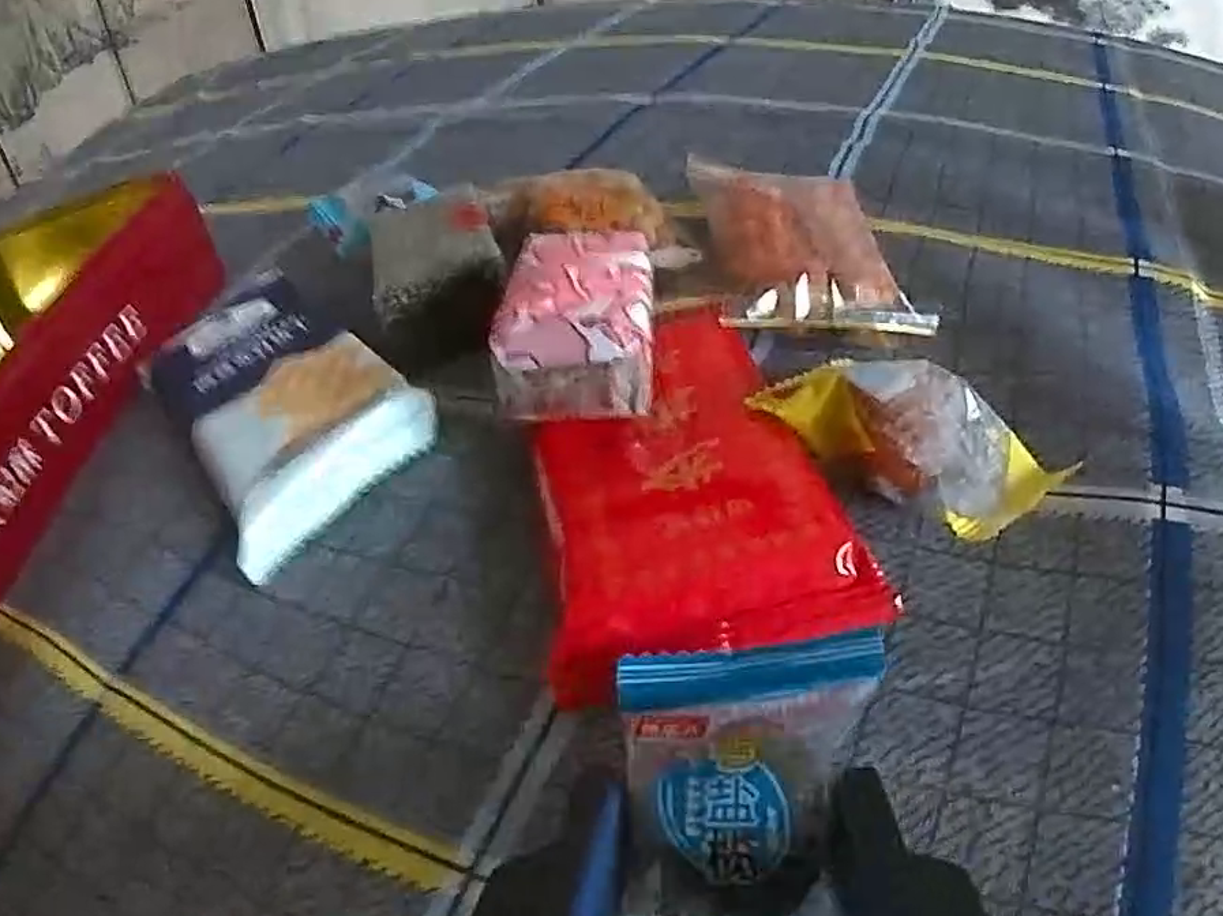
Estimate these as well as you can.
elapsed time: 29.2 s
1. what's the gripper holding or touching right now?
it looks like it has a small clear packet with a blue top edge and a round blue label between its fingers.
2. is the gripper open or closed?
partly open, around a packet
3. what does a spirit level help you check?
it helps you check whether a surface is perfectly horizontal or vertical.
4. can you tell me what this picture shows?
a gripper's black fingers are around a small packet, with a bunch of colourful snack packets and wrapped items spread over a dark quilted surface with yellow, blue and white lines.
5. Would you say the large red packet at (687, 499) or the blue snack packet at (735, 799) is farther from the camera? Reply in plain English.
The large red packet, by depth.
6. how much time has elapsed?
29.2 seconds have elapsed.
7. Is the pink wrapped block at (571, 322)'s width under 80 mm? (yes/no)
yes
